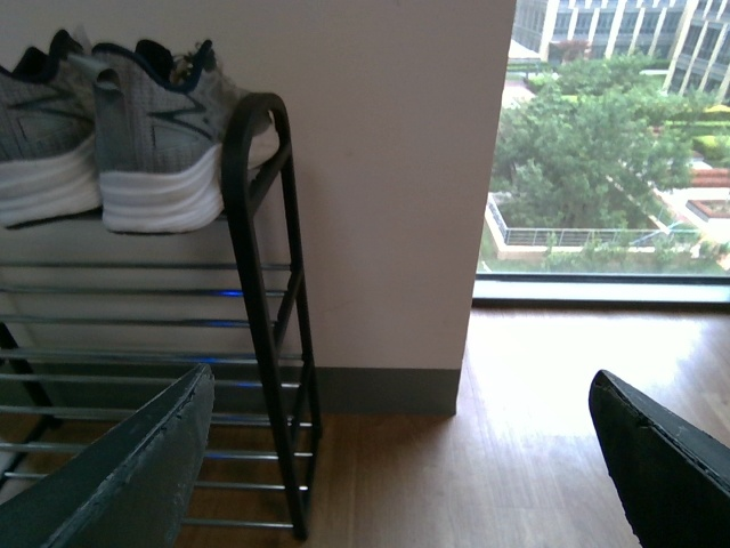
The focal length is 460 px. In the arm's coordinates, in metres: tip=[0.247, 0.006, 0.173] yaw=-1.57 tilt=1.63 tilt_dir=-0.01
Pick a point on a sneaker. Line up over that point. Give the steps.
Sneaker: pixel (165, 107)
Spot straight below the gripper: below the image
Error right in the image ≈ -0.135 m
Error up in the image ≈ 0.230 m
Image right, in the arm's axes = (cos(yaw), sin(yaw)) = (cos(-1.57), sin(-1.57)) = (0.001, -1.000)
Image up, in the arm's axes = (-sin(yaw), cos(yaw)) = (1.000, 0.001)
Move = error right × image right + error up × image up = -0.135 × (0.001, -1.000) + 0.230 × (1.000, 0.001) = (0.230, 0.135) m
New position = tip + move = (0.247, 0.006) + (0.230, 0.135) = (0.477, 0.141) m
Length of the move = √(0.230² + 0.135²) = 0.267 m
Lined up before moving (within 0.02 m)? 0.267 ≥ 0.02, so no
